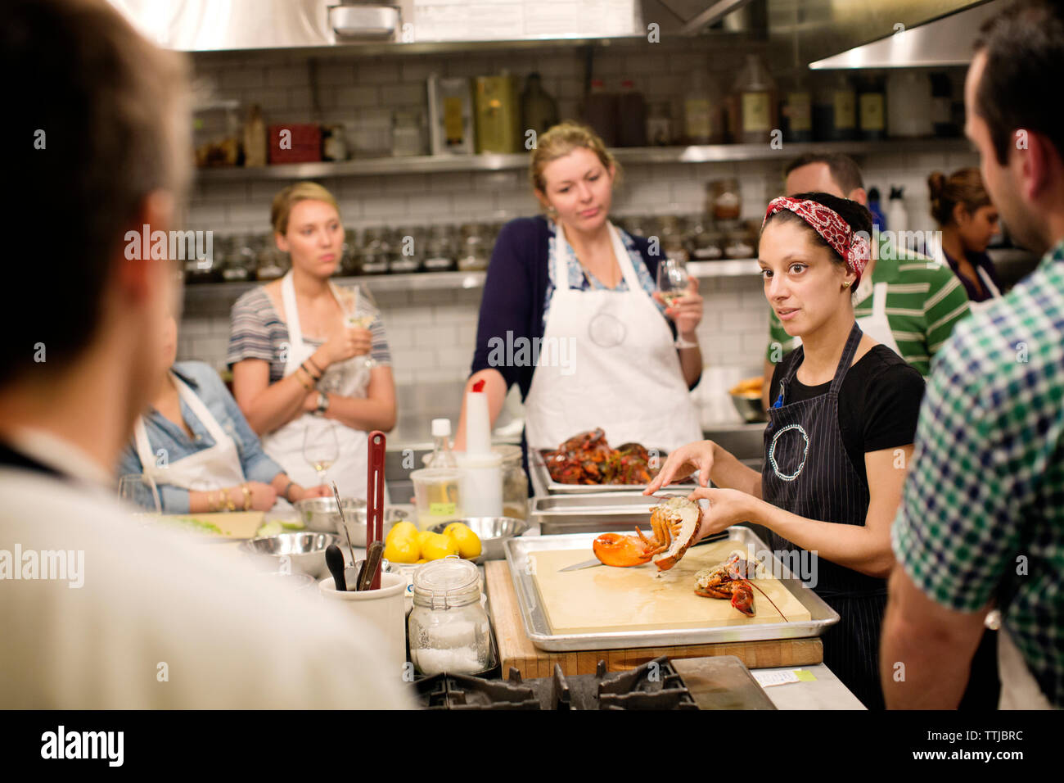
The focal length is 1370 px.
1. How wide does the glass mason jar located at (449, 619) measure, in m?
0.11
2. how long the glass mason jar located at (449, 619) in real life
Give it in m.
0.16
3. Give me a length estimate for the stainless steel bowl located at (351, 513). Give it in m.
0.20
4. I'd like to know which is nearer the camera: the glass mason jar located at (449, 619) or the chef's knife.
glass mason jar
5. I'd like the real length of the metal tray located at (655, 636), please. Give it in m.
0.45
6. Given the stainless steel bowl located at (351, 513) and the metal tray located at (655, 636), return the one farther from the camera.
stainless steel bowl
